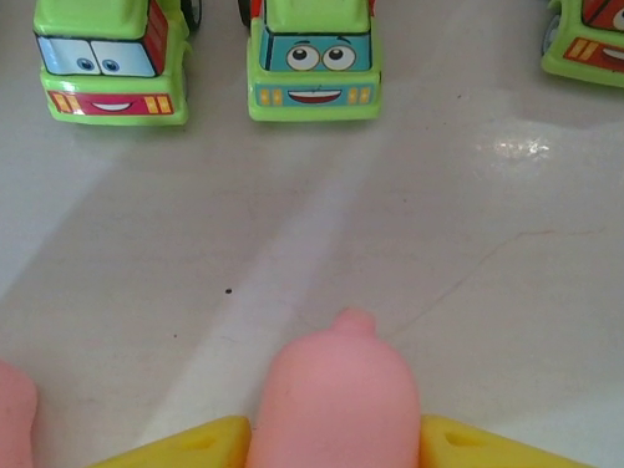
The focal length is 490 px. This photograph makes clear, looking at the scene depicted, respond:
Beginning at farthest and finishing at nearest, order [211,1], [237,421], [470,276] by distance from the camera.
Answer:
[211,1] > [470,276] > [237,421]

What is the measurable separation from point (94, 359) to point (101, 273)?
0.059ft

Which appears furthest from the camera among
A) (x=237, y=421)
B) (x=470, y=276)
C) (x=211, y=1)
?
(x=211, y=1)

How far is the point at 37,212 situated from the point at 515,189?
0.108m

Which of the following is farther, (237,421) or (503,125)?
(503,125)

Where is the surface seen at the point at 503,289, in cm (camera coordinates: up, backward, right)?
(-1.2, -10.6, 4.2)

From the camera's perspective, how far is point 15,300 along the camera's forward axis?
0.103 meters

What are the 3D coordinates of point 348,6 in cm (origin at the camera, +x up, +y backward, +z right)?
(4.2, -9.3, 0.7)

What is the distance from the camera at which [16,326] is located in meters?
0.101

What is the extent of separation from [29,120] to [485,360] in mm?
116

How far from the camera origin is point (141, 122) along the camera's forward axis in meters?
0.110

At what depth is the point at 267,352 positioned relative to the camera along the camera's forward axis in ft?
0.329

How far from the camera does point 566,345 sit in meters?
0.102

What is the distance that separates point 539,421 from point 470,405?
15 mm

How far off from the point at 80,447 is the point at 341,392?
0.054 meters

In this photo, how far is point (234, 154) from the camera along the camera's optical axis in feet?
0.376

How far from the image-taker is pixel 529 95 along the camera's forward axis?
0.121 metres

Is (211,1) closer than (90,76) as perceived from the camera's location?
No

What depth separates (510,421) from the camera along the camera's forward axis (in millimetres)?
97

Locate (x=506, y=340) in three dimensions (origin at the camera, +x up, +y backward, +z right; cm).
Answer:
(-2.3, -10.2, 4.1)

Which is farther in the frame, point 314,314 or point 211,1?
point 211,1

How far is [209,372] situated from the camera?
0.324 ft
